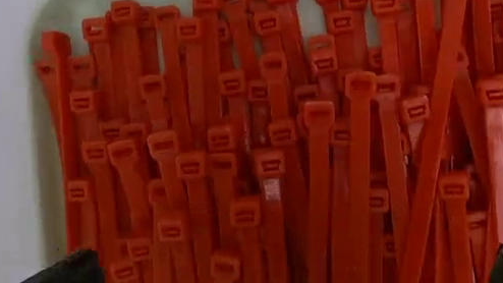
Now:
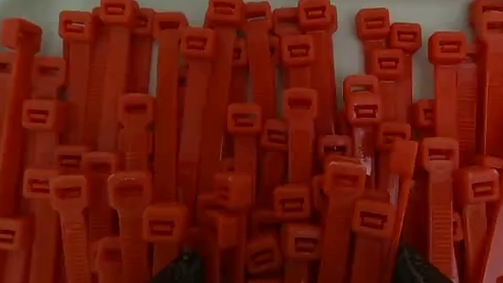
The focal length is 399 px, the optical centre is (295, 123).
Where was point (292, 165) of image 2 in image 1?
[275, 112]
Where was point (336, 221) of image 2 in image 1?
[310, 149]
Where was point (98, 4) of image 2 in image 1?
[109, 9]
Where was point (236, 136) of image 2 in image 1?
[229, 97]
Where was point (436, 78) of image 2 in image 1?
[379, 29]
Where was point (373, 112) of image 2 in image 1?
[330, 64]
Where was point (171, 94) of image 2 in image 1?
[176, 71]
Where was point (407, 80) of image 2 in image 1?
[361, 33]
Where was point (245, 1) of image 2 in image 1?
out of view
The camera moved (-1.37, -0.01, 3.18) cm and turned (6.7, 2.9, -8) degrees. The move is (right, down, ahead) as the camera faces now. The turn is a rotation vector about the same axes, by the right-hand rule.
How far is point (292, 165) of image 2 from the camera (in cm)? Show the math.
Match in image 1: (275, 112)
Lens distortion: small
With the camera's turn undone = (275, 112) rotated by (-6.7, -2.9, 8) degrees = (253, 155)
Shift in x = 253 - 292 = -39 px
Pixels from centre = 253 - 295 = -42 px
Depth = (focal length * move right - pixels from centre * move ahead) / shift = (399 * (-1.37) - (-42) * 3.18) / (-39) = (-546.63 - (-133.56)) / (-39) = -413.07 / (-39) = 10.6 cm
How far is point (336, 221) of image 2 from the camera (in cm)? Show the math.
Match in image 1: (310, 149)
Lens distortion: small
With the camera's turn undone = (310, 149) rotated by (-6.7, -2.9, 8) degrees = (283, 197)
Shift in x = 283 - 336 = -53 px
Pixels from centre = 283 - 295 = -12 px
Depth = (focal length * move right - pixels from centre * move ahead) / shift = (399 * (-1.37) - (-12) * 3.18) / (-53) = (-546.63 - (-38.16)) / (-53) = -508.47 / (-53) = 9.6 cm
